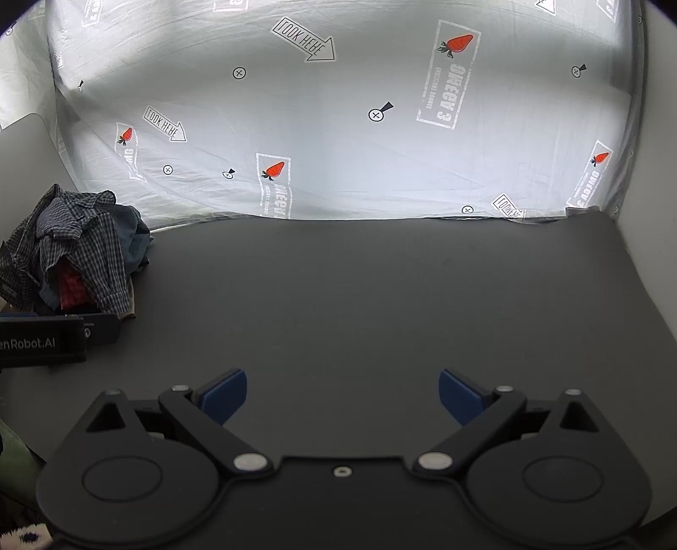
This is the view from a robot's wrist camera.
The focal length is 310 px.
Q: Determine whether point (356, 24) or point (157, 457) is closer to the camera.
[A] point (356, 24) [B] point (157, 457)
A: [B]
Q: Determine whether point (128, 515) or point (563, 127) is closer to the camera.
[A] point (563, 127) [B] point (128, 515)
A: [B]
Q: Determine whether point (592, 295) or point (191, 181) is closer to the camera.
[A] point (592, 295) [B] point (191, 181)
A: [A]
